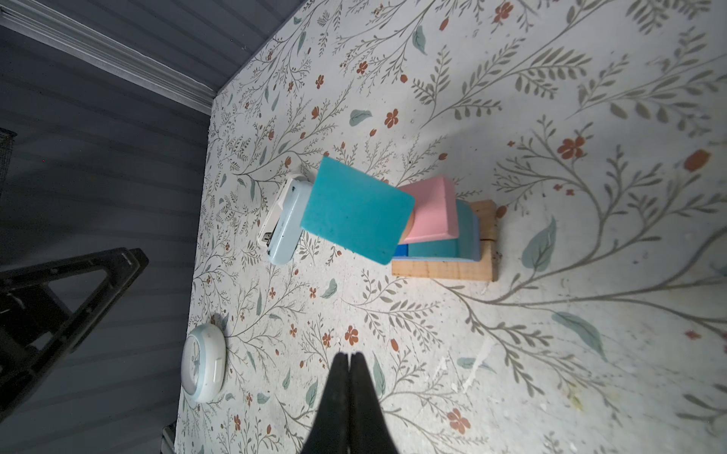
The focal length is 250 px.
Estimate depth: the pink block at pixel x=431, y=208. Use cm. Around 13.0 cm.
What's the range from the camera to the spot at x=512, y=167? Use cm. Estimated at 17.4 cm.
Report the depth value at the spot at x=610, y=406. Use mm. Roughly 130 mm from the viewpoint.
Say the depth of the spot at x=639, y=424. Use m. 0.123 m, roughly.
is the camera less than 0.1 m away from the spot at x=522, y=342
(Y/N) N
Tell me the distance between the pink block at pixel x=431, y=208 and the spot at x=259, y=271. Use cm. Straight line: 31.0 cm.
